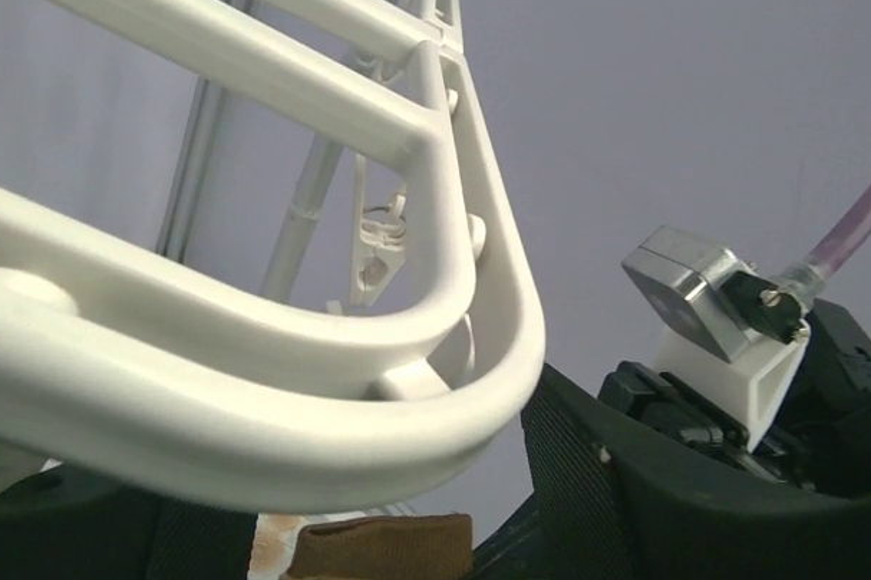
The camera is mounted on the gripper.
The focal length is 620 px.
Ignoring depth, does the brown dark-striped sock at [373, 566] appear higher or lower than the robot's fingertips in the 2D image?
lower
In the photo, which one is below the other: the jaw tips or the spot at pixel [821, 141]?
the jaw tips
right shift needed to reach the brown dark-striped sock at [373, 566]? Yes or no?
no
